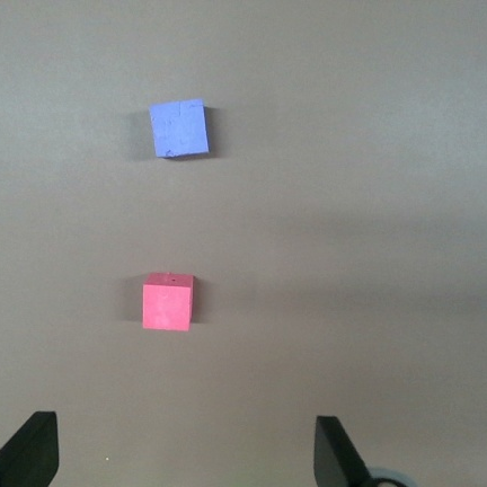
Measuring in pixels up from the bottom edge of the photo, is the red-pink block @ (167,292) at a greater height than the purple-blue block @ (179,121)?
no
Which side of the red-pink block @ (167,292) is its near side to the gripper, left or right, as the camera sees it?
right
